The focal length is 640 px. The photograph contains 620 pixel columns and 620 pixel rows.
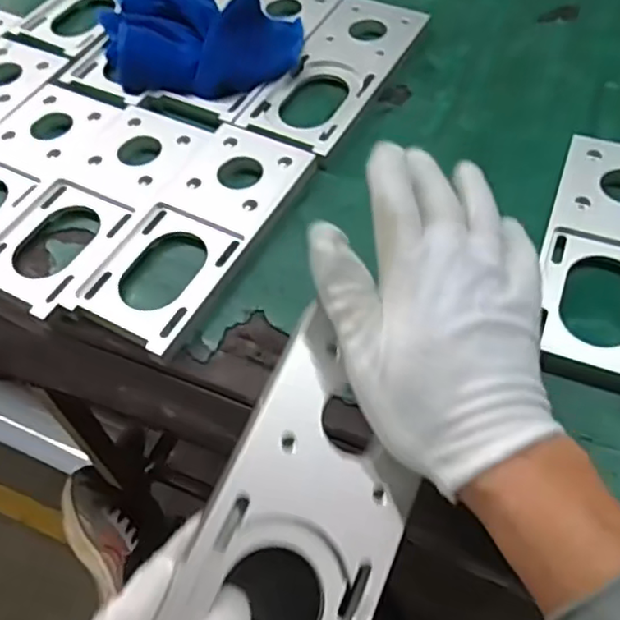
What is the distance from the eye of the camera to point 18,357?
0.564m

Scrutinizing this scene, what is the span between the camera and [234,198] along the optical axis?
0.465 meters

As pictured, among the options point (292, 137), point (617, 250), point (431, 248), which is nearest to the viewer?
point (431, 248)

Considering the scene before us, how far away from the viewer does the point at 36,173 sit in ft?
1.588

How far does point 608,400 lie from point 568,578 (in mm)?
156

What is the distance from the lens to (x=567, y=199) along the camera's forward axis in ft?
1.460

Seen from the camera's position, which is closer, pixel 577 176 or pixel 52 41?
pixel 577 176

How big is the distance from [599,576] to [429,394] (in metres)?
0.093

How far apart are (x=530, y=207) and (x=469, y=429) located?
0.739 ft

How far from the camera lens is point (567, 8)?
565 millimetres

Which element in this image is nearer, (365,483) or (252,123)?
(365,483)

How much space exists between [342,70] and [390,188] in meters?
0.253

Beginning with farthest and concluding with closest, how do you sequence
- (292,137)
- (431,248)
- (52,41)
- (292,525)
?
1. (52,41)
2. (292,137)
3. (431,248)
4. (292,525)

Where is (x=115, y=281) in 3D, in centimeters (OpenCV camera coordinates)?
(-13.3, -2.0, 43.8)

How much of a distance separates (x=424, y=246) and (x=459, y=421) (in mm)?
87

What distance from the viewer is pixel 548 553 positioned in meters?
0.255

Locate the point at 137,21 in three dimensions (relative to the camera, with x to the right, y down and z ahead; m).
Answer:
(-0.140, -0.234, 0.518)

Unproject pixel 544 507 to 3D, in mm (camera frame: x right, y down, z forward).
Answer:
(94, 79, 259)

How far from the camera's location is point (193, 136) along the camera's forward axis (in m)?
0.500

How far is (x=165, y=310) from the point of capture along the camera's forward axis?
1.390ft

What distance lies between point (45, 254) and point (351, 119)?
25.3cm

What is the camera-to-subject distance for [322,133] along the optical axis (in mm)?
496
